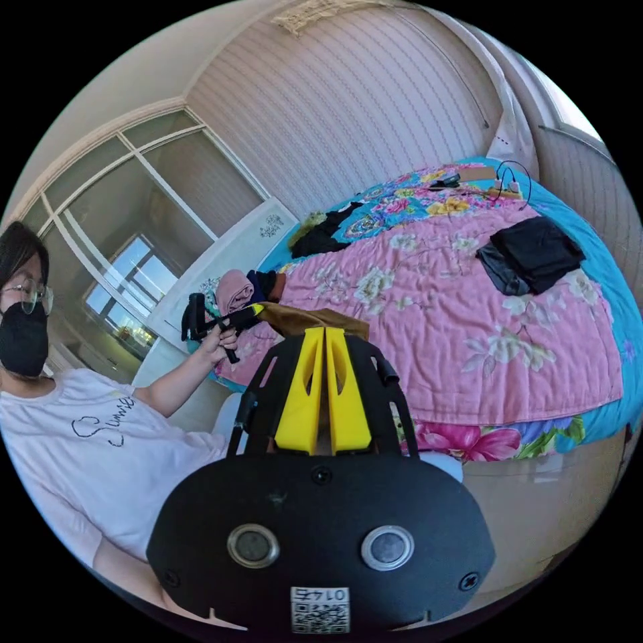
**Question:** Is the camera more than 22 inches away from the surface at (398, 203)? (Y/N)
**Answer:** Y

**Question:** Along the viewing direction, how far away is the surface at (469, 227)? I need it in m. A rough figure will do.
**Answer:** 0.64 meters

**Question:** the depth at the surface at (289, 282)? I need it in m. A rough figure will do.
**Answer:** 1.29 meters

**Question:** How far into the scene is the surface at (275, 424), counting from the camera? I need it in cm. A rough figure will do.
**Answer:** 6 centimeters

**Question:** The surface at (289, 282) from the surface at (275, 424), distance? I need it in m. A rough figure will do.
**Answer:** 1.29 meters

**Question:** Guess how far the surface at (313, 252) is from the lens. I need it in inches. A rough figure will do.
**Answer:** 57 inches

